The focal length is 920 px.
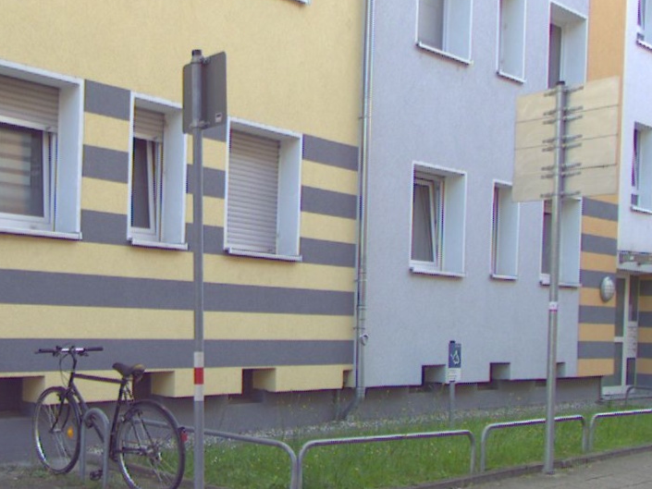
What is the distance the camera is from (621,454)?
10434mm

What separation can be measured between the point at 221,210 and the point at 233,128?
1.08 metres

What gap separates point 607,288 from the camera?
16478 mm

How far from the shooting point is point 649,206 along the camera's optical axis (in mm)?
17926

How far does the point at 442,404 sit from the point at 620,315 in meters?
6.87

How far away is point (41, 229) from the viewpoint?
7467 millimetres

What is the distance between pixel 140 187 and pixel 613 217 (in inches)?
383

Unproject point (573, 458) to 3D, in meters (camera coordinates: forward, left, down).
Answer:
(9.65, -2.33, 2.03)

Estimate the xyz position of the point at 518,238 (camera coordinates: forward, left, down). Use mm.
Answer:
(14437, -2662, -43)

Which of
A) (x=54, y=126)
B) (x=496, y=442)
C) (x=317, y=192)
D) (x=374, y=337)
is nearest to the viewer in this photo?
(x=54, y=126)

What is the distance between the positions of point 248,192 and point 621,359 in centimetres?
1028

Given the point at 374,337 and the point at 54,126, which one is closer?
the point at 54,126

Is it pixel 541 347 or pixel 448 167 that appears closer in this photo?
pixel 448 167

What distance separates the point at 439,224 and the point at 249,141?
4107 mm

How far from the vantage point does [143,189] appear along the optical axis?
30.6 ft

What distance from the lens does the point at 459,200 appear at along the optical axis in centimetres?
1339

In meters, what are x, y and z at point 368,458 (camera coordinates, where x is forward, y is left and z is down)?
(8.03, -0.34, 1.76)

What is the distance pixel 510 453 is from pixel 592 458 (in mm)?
1036

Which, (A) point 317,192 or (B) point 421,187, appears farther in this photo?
(B) point 421,187

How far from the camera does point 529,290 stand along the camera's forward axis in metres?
14.5

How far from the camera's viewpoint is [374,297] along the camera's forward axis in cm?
1166

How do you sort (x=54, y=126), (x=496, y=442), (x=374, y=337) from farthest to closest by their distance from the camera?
(x=374, y=337), (x=496, y=442), (x=54, y=126)

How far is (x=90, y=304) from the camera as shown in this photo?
795 centimetres
